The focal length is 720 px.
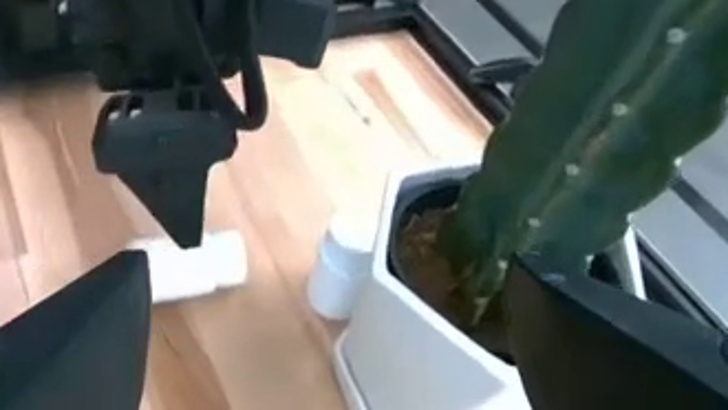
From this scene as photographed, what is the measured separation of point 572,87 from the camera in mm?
278

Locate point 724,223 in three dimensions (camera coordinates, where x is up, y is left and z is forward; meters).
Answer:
(-0.043, -0.937, 2.010)

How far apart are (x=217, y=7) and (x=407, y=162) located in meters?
0.307

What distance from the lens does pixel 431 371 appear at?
0.337 m

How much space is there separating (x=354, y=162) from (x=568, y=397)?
0.493 meters

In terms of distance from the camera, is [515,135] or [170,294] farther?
[170,294]

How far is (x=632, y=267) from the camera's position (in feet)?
1.216

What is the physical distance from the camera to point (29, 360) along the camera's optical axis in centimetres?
6.7

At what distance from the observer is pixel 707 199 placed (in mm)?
2066

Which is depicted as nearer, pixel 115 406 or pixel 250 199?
pixel 115 406

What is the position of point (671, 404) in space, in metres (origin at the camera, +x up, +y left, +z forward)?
(-0.019, -0.030, 0.075)

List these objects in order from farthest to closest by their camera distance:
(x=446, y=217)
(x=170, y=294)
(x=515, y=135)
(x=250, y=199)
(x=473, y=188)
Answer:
(x=250, y=199) > (x=170, y=294) > (x=446, y=217) > (x=473, y=188) > (x=515, y=135)

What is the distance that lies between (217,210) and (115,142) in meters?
0.250

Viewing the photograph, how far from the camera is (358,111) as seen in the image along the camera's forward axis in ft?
2.063

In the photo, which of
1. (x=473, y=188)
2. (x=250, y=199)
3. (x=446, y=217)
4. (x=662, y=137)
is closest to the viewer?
(x=662, y=137)

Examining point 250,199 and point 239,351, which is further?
point 250,199

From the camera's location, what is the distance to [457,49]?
70.2 centimetres

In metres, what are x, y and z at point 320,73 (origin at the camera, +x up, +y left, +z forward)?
(0.122, 0.041, 0.655)

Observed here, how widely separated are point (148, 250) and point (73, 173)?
0.404 feet

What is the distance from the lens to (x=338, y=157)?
58.3cm

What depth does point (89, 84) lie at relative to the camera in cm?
57.0

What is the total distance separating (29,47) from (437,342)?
413mm

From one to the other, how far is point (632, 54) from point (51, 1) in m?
0.446
